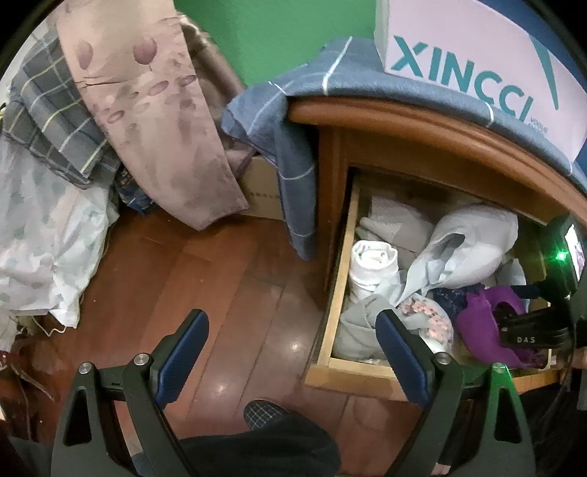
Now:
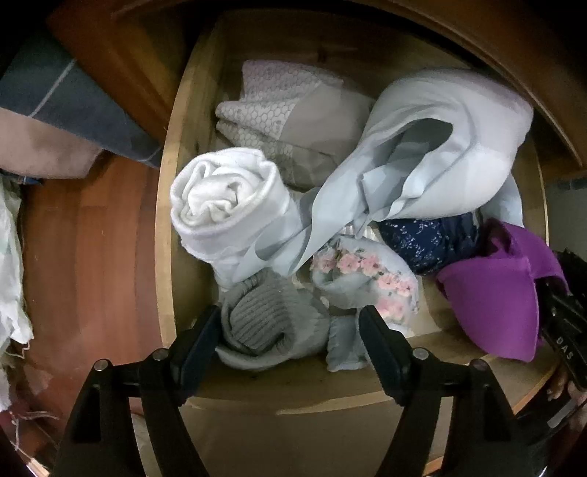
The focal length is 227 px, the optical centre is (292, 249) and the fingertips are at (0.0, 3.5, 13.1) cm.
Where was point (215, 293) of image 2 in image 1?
[347, 305]
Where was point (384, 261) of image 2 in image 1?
[435, 308]
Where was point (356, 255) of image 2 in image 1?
[422, 302]
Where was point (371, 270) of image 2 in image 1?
[428, 311]
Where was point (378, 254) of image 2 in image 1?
[433, 304]
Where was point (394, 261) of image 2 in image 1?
[440, 310]
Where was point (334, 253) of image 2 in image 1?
[411, 301]
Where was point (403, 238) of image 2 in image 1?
[446, 301]
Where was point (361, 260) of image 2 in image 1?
[424, 305]
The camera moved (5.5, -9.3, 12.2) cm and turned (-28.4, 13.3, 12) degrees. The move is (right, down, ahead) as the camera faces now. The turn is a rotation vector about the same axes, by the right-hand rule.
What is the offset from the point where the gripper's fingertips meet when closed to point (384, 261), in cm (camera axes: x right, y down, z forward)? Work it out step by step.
In image 1: (435, 308)
Lens distortion: too large to triangulate
Estimated depth ≈ 13.9 cm
Right of the camera ≈ 6.0 cm
Down from the camera ≈ 0.8 cm
Offset = (right, down, depth) - fingertips = (6.0, 0.8, 13.9) - (0.0, 3.5, 13.1) = (6.0, -2.7, 0.8) cm
Would closing now pinch that exact spot? no
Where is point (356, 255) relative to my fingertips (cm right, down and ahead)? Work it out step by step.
In image 1: (422, 302)
Lens distortion: too large to triangulate
Estimated depth ≈ 13.8 cm
Right of the camera = (x - centre x) · depth / focal length = (356 - 292) · 13.8 / 227 = 3.9 cm
Down from the camera = (y - centre y) · depth / focal length = (255 - 249) · 13.8 / 227 = 0.4 cm
Offset = (right, down, depth) - fingertips = (3.9, 0.4, 13.8) - (0.0, 3.5, 13.1) = (3.9, -3.1, 0.7) cm
Would closing now pinch that exact spot? no
